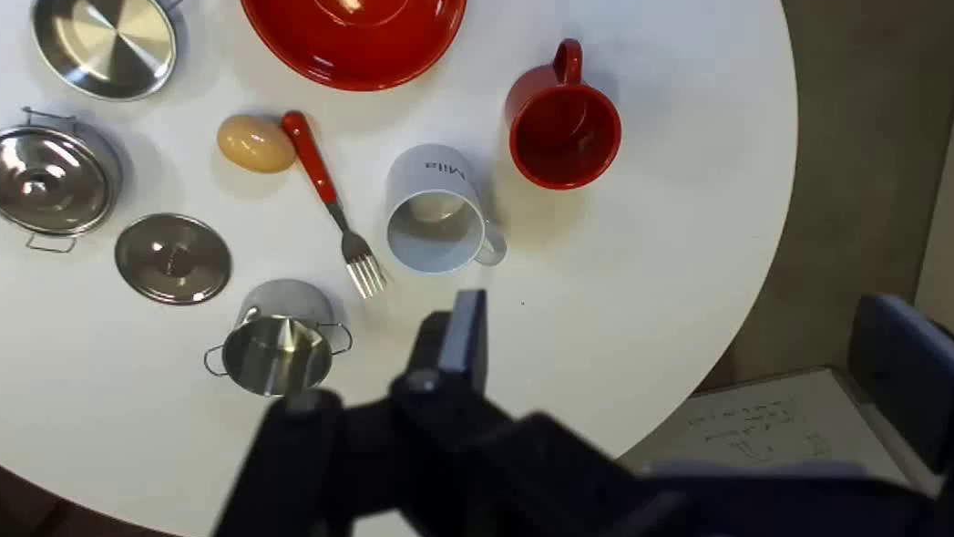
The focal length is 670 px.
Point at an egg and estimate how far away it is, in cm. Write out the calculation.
Location: (254, 143)
Endpoints: (250, 169), (263, 118)
Size in the image = sqrt((263 - 250)**2 + (169 - 118)**2) = 53 px
Real size ~ 4.3 cm
Distance from the camera = focal length * real size / size in the image = 670 * 4.3 / 53 = 54.4 cm
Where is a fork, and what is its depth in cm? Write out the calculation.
Location: (364, 266)
Endpoints: (286, 113), (376, 293)
Size in the image = sqrt((376 - 286)**2 + (293 - 113)**2) = 201 px
Real size ~ 18.9 cm
Distance from the camera = focal length * real size / size in the image = 670 * 18.9 / 201 = 63.0 cm
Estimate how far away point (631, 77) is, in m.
0.600
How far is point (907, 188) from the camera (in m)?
1.593
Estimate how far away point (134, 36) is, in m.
0.506
